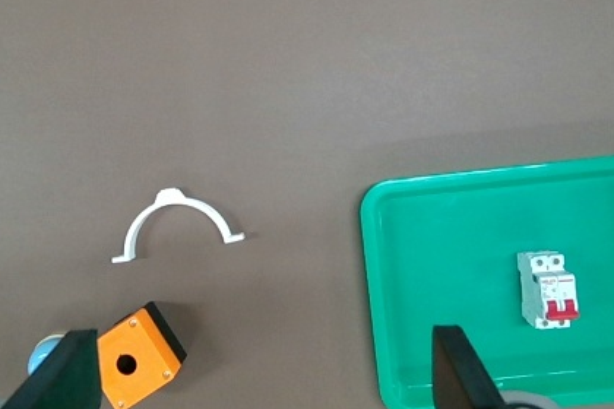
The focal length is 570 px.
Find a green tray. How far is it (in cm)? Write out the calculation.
Pixel: (443, 235)
Opposite edges: (510, 166), (534, 392)
Size in pixels = √((534 - 510)² + (392 - 166)²) = 227 px
Actual size ≈ 25.1 cm
Distance from the camera = focal length · actual size / size in pixels = 570 · 25.1 / 227 = 63.0 cm
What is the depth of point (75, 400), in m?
0.13
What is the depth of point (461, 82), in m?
0.65
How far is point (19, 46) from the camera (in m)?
0.67
